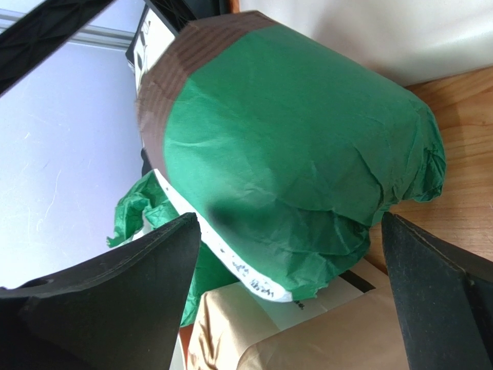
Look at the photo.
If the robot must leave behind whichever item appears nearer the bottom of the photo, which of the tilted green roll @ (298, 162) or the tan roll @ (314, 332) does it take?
the tilted green roll
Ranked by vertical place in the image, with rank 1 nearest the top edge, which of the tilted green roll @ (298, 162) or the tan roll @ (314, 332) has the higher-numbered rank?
the tan roll
